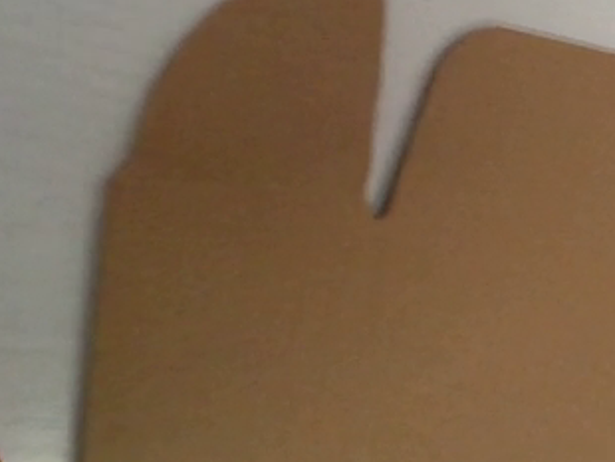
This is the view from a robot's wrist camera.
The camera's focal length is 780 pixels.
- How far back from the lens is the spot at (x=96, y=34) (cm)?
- About 9.2 cm.
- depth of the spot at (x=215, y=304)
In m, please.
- 0.107 m or so.
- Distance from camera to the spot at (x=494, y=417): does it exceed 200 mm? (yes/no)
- no
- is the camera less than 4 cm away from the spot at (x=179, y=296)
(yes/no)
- no
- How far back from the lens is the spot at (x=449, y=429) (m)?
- 0.133 m from the camera.
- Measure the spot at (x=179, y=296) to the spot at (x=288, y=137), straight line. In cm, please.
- Around 2.6 cm.
